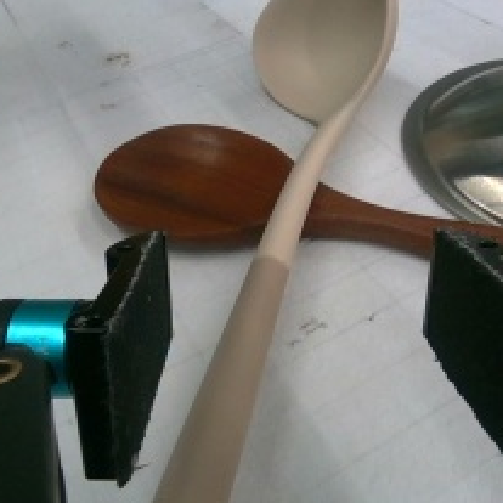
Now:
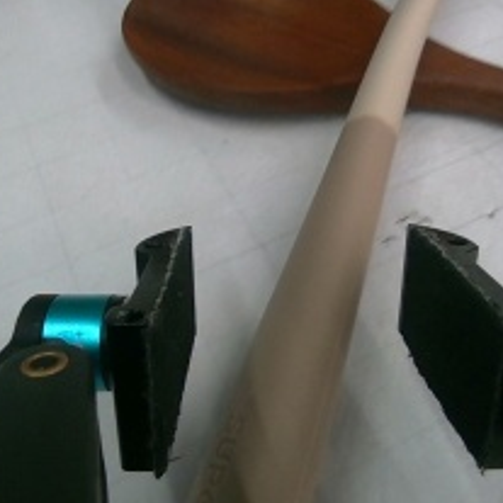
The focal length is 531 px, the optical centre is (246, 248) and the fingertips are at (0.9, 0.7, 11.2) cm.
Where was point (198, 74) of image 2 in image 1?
[150, 221]
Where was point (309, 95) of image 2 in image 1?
[233, 234]
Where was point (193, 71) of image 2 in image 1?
[146, 218]
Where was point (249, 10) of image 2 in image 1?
[192, 165]
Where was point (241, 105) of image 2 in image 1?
[183, 245]
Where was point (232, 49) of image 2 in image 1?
[178, 197]
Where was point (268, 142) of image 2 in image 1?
[206, 270]
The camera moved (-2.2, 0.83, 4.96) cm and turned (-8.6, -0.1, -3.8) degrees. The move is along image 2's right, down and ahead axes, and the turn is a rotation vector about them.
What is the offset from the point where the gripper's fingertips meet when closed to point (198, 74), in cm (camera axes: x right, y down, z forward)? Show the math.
Match in image 1: (150, 221)
Lens distortion: small
With the camera's turn undone = (150, 221) rotated by (8.6, 0.1, 3.8) degrees = (154, 133)
Parallax in y = 133 − 74 = 59 px
Pixels from centre = 133 − 248 = -115 px
Depth = (focal length × move down − pixels from centre × move ahead) ÷ parallax = (531 × 0.83 − (-115) × 4.96) ÷ 59 = (440.73 − (-570.4)) ÷ 59 = 1011.13 ÷ 59 = 17.1 cm
Right of the camera = (x − centre x) × depth ÷ focal length = (198 − 246) × 17.1 ÷ 531 = -1.5 cm
Down from the camera = (y − centre y) × depth ÷ focal length = (74 − 248) × 17.1 ÷ 531 = -5.6 cm
From the fingertips = (right, down, depth) − fingertips = (-1.5, -5.6, 17.1) − (0.9, 0.7, 11.2) = (-2.4, -6.3, 5.9) cm
Would closing now pinch that exact spot? no
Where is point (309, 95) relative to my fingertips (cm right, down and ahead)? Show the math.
Match in image 1: (233, 234)
Lens distortion: small
With the camera's turn undone = (233, 234) rotated by (8.6, 0.1, 3.8) degrees = (237, 153)
Parallax in x = 237 − 309 = -72 px
Pixels from centre = 237 − 246 = -9 px
Depth = (focal length × move right − pixels from centre × move ahead) ÷ parallax = (531 × (-2.2) − (-9) × 4.96) ÷ (-72) = (-1168.2 − (-44.64)) ÷ (-72) = -1123.56 ÷ (-72) = 15.6 cm
Right of the camera = (x − centre x) × depth ÷ focal length = (309 − 246) × 15.6 ÷ 531 = 1.9 cm
Down from the camera = (y − centre y) × depth ÷ focal length = (95 − 248) × 15.6 ÷ 531 = -4.5 cm
From the fingertips = (right, down, depth) − fingertips = (1.9, -4.5, 15.6) − (0.9, 0.7, 11.2) = (1.0, -5.2, 4.4) cm
Would closing now pinch that exact spot? no
